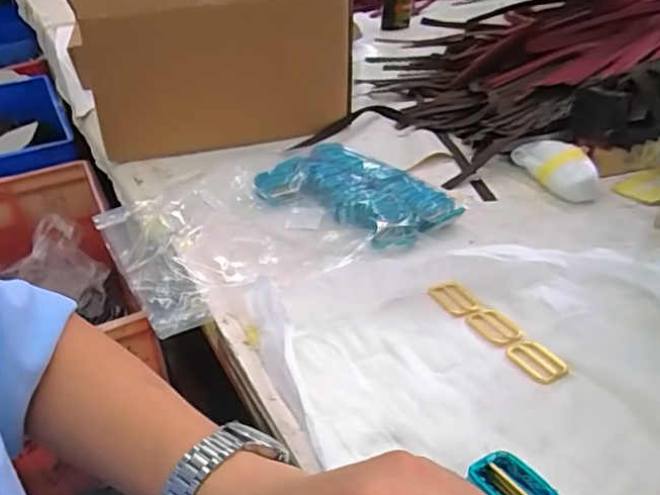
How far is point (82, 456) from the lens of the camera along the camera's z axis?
0.311 m

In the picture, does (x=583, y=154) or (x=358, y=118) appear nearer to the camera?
(x=583, y=154)

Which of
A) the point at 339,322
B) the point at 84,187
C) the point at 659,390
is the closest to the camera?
the point at 659,390

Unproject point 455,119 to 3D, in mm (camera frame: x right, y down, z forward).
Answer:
(178, -182, 936)

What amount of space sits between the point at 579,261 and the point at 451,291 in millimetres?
127

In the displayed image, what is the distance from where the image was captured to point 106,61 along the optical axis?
109.8 cm

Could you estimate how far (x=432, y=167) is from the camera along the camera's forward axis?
2.647 feet

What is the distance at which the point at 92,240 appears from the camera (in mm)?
1573

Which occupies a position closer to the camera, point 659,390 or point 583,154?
point 659,390

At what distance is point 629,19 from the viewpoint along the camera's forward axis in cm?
97.2

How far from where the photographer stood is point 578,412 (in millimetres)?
432

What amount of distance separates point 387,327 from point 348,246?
4.89 inches

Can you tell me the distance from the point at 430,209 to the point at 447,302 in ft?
0.444

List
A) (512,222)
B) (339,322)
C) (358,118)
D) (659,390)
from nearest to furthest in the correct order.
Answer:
(659,390) → (339,322) → (512,222) → (358,118)

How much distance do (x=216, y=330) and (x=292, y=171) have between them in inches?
11.00

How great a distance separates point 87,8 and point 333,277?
1.731ft

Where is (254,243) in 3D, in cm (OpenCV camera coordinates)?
(-8.8, -0.1, 62.7)

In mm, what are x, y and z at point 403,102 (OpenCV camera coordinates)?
(111, -231, 1025)

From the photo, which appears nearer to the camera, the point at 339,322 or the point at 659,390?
the point at 659,390

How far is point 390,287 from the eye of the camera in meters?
0.548

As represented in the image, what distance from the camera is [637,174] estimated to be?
0.783 m

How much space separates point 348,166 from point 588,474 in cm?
46.2

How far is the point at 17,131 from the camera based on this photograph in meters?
2.260
